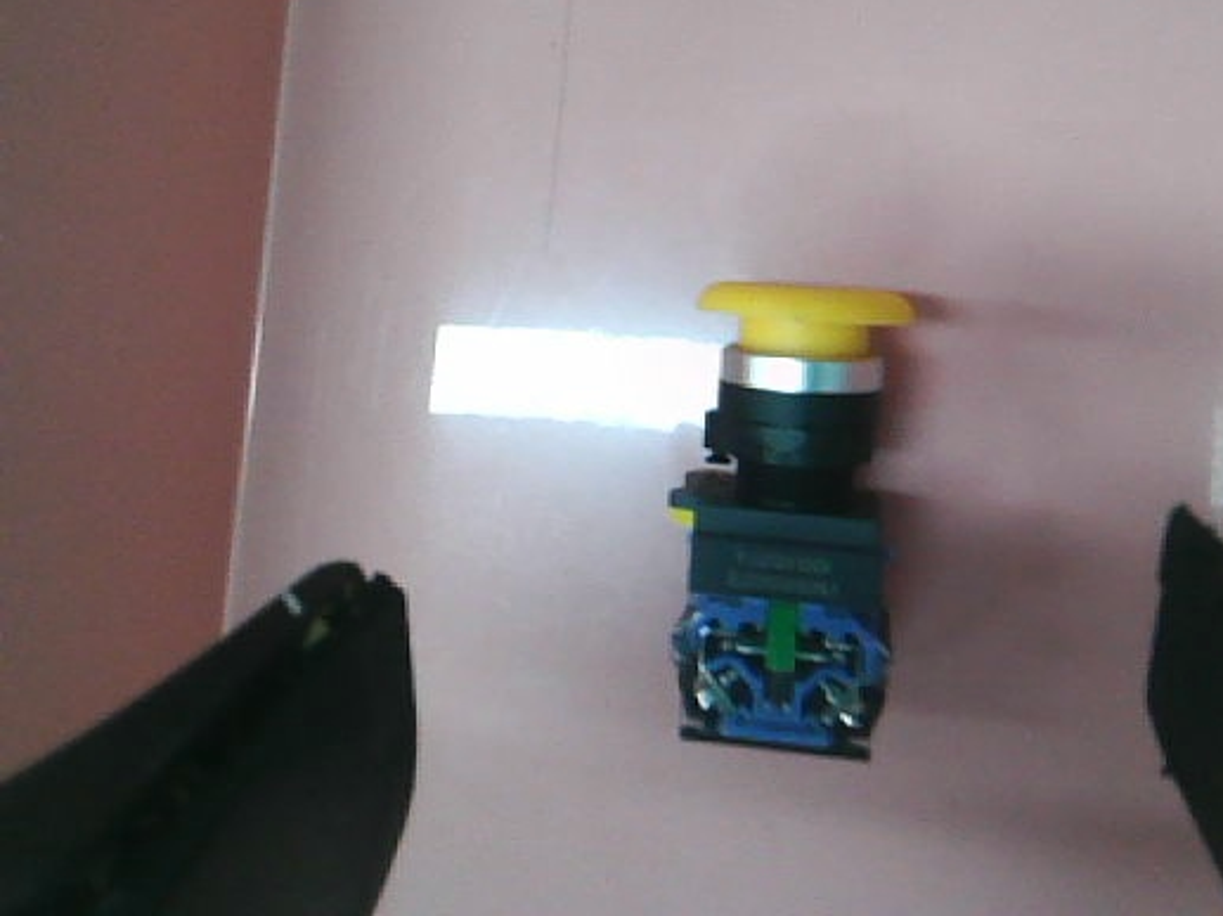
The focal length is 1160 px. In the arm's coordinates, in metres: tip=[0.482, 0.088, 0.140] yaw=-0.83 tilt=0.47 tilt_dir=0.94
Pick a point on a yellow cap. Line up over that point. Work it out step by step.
Yellow cap: pixel (812, 323)
Where the gripper would land: (822, 560)
Error right in the picture ≈ 0.000 m
Error up in the picture ≈ 0.040 m
Picture right, in the arm's axes = (cos(yaw), sin(yaw)) = (cos(-0.83), sin(-0.83)) = (0.675, -0.738)
Picture up, in the arm's axes = (-sin(yaw), cos(yaw)) = (0.738, 0.675)
Move = error right × picture right + error up × picture up = 0.000 × (0.675, -0.738) + 0.040 × (0.738, 0.675) = (0.030, 0.027) m
New position = tip + move = (0.482, 0.088) + (0.030, 0.027) = (0.512, 0.115) m
Distance to move = √(0.030² + 0.027²) = 0.040 m
Lined up already (within 0.02 m)? 0.040 ≥ 0.02, so no
